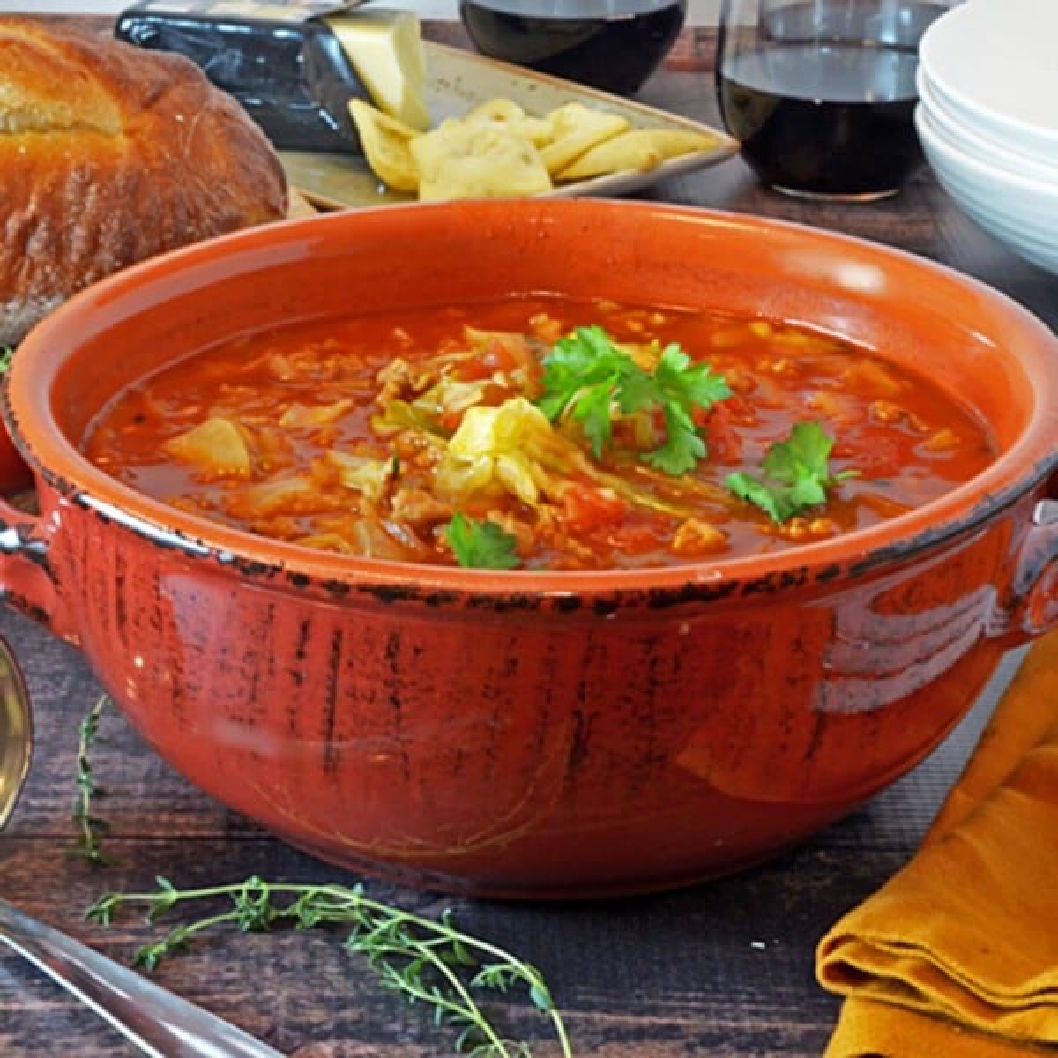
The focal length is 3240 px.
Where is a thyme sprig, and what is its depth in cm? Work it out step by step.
Location: (90, 792)
Opposite edges: (90, 861), (99, 695)
Apparent size = √((99 - 90)² + (861 - 695)²) = 166 px
Physical size ≈ 4.4 cm
Depth = focal length × physical size / apparent size = 3240 × 4.4 / 166 = 85.9 cm
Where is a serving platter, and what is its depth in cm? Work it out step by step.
Location: (466, 94)
Opposite edges: (279, 154), (734, 140)
Apparent size = √((734 - 279)² + (154 - 140)²) = 455 px
Physical size ≈ 20.2 cm
Depth = focal length × physical size / apparent size = 3240 × 20.2 / 455 = 143.8 cm
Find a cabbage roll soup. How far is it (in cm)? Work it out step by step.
Location: (536, 438)
Opposite edges: (92, 431), (988, 438)
Apparent size = √((988 - 92)² + (438 - 431)²) = 896 px
Physical size ≈ 24.0 cm
Depth = focal length × physical size / apparent size = 3240 × 24.0 / 896 = 86.8 cm
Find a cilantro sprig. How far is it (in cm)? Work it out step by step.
Location: (630, 392)
Opposite edges: (543, 365), (692, 415)
Apparent size = √((692 - 543)² + (415 - 365)²) = 157 px
Physical size ≈ 4.2 cm
Depth = focal length × physical size / apparent size = 3240 × 4.2 / 157 = 86.7 cm
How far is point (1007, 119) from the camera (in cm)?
118.3
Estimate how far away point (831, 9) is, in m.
1.38
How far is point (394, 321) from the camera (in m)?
0.97
